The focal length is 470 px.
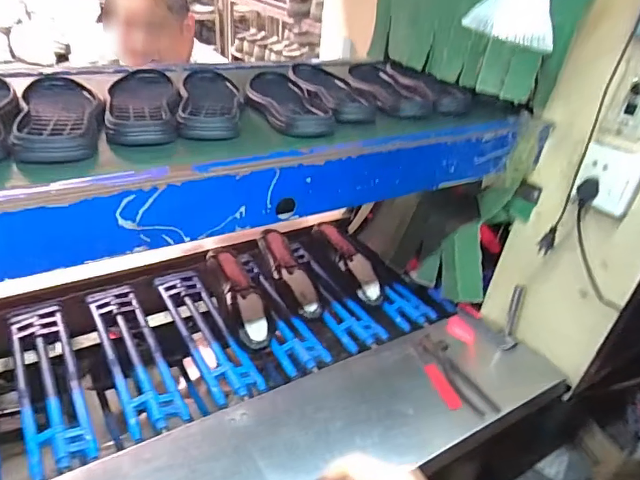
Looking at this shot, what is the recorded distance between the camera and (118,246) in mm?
483

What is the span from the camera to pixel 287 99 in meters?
0.780

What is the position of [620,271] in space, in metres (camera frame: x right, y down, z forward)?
(0.500, 0.054, 0.782)

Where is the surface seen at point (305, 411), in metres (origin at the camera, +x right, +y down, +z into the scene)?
(-0.024, 0.283, 0.753)

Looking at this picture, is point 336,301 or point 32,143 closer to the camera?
point 32,143

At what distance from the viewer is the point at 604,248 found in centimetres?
78.5

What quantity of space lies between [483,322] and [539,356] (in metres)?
0.136

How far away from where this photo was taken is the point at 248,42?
256.3 cm

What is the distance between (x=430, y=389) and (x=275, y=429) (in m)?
0.284

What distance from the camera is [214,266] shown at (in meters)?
1.024

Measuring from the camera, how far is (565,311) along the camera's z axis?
88.4cm

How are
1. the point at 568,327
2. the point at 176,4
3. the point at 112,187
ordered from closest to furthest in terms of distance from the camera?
the point at 112,187 < the point at 568,327 < the point at 176,4

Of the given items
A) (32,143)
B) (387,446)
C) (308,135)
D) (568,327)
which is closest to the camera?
(32,143)

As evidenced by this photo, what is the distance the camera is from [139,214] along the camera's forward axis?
0.481 meters

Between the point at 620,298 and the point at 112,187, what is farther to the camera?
the point at 620,298

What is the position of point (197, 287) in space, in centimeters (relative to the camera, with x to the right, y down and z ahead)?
(-28.1, 11.2, 107.3)

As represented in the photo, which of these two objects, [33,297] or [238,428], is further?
[33,297]

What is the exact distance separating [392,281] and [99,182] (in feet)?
2.631

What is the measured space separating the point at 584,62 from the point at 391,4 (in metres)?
0.491

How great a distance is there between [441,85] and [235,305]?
23.28 inches

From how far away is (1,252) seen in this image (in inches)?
16.74

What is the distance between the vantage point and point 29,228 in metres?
0.432

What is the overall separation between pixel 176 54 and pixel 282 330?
760 millimetres
